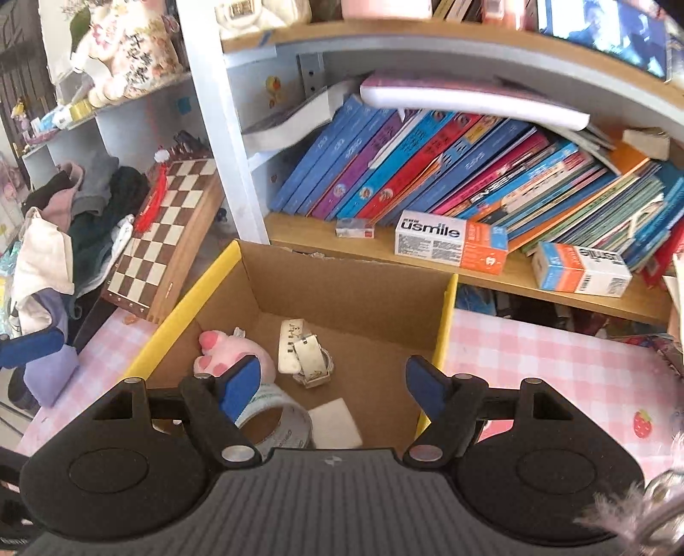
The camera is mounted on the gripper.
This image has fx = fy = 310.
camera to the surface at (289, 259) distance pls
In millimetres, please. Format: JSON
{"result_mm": 333}
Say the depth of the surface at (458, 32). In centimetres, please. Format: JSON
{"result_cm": 20.1}
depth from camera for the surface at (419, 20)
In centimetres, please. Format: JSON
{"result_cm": 20.4}
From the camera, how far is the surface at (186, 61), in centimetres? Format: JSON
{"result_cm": 36.8}
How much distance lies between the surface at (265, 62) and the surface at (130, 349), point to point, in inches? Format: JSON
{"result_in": 18.9}
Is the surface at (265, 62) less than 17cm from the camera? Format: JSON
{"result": false}
